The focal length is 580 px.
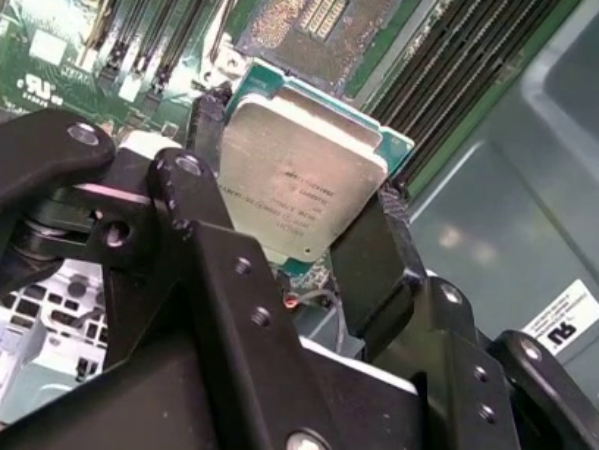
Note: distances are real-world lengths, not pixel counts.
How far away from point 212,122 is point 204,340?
0.07 meters

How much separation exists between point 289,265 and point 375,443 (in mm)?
88

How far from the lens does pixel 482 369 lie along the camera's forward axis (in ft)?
0.33

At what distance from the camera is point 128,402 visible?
6.6 cm

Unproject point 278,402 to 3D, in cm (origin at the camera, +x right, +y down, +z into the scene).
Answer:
(-0.3, 2.1, 6.9)

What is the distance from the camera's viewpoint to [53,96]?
0.25 metres

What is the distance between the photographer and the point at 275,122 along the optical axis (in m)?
0.14

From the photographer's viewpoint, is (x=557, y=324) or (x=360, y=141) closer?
(x=360, y=141)

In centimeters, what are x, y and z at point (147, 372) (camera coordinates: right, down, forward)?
(-1.9, 1.8, 7.2)

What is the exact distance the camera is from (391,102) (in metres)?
0.26

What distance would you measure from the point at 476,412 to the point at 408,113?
193 millimetres

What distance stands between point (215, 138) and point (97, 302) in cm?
23.0

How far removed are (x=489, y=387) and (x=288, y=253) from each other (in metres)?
0.08

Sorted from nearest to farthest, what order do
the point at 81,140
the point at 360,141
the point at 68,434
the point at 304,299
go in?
the point at 68,434
the point at 81,140
the point at 360,141
the point at 304,299

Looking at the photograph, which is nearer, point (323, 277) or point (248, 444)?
point (248, 444)

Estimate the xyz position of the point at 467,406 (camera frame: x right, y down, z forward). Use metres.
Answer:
(0.025, 0.027, 0.090)

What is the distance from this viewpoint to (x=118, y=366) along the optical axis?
7.2cm

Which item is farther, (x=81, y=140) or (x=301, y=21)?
(x=301, y=21)

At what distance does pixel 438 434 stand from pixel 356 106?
0.19m

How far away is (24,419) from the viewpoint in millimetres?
60

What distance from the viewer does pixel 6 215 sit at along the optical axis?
84 millimetres

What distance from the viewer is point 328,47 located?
24.4 centimetres

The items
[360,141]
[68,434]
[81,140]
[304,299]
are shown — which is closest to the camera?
[68,434]
